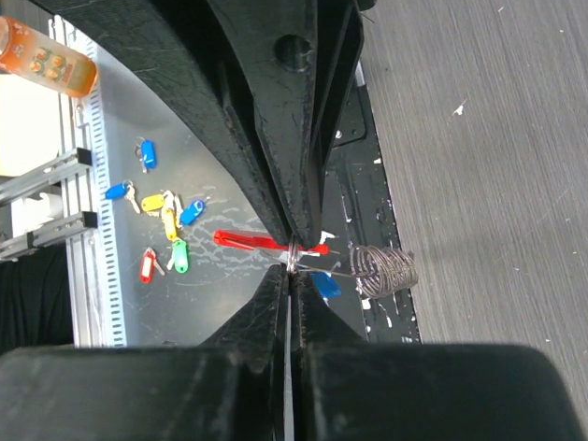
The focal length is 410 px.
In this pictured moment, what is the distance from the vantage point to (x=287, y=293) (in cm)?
11.6

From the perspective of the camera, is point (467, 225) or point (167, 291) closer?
point (467, 225)

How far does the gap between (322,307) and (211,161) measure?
0.542 meters

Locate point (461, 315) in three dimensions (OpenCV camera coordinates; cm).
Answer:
(18.9, 10.7, 45.1)

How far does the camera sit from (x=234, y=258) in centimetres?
58.1

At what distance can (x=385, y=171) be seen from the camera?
503mm

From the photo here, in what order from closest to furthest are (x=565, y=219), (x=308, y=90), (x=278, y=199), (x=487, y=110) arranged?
(x=308, y=90), (x=278, y=199), (x=565, y=219), (x=487, y=110)

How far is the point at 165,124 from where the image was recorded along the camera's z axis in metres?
0.660

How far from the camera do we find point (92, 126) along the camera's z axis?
0.737m

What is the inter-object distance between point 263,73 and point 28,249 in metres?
0.830

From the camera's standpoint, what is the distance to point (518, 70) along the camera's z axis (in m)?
0.445

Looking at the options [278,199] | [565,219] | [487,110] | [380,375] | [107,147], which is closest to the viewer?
[380,375]

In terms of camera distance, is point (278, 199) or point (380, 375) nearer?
point (380, 375)

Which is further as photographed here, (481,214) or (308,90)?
(481,214)

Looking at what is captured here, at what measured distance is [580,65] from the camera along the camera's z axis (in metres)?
0.420

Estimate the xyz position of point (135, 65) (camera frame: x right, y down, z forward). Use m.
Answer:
(-0.036, -0.035, 0.091)

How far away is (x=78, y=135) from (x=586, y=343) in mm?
828

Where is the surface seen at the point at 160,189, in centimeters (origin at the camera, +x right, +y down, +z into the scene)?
(-21.5, -5.0, 65.4)

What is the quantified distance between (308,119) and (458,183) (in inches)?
16.00

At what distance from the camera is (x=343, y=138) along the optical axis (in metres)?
0.523

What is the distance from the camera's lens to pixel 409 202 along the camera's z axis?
48.5 centimetres

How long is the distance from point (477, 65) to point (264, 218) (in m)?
0.435

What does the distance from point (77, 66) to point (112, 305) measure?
0.412 metres
